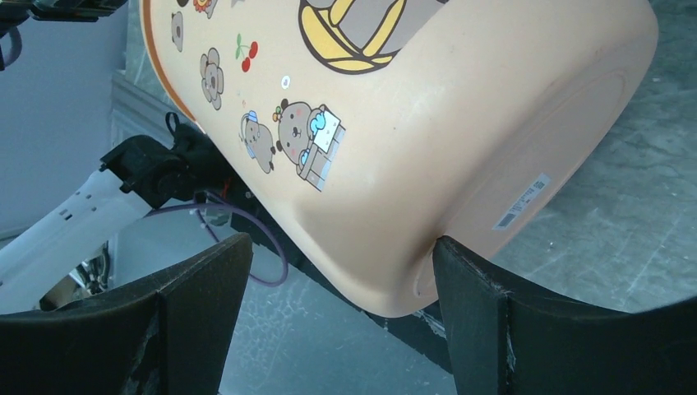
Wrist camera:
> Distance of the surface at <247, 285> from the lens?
59.0 centimeters.
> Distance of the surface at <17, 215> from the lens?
63.1 centimeters.
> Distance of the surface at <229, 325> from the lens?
12.7 centimeters.
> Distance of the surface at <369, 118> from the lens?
12.4 centimeters.
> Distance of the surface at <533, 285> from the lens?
8.8 centimeters.
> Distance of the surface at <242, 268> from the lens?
14.0 centimeters.
